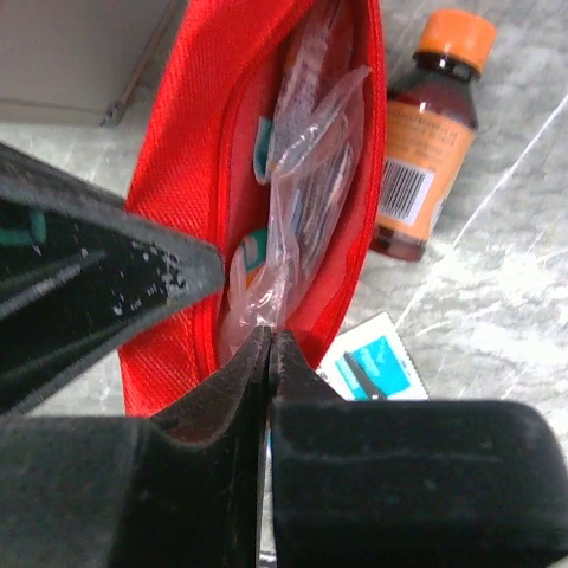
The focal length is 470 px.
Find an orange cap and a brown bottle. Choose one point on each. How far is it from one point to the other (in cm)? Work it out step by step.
Orange cap: at (460, 34), depth ≈ 18.0 cm
Brown bottle: at (431, 107), depth ≈ 18.1 cm
Offset in the image plane ≈ 3.0 cm
Depth offset = 18.1 − 18.0 = 0.1 cm
Distance = √(offset in the image plane² + depth offset²) = √(3.0² + 0.1²) = 3.0 cm
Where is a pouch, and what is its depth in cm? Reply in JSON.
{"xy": [194, 186], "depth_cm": 12.3}
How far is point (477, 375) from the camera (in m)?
0.258
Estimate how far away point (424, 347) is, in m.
0.254
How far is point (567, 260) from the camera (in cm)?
23.6
